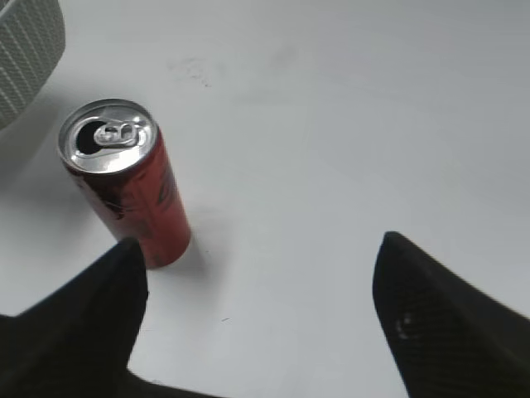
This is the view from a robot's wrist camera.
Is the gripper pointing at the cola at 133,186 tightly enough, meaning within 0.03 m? No
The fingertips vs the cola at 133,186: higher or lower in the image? Lower
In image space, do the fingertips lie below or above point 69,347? Above
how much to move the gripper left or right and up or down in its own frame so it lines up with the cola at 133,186 0.071 m left, 0.023 m down
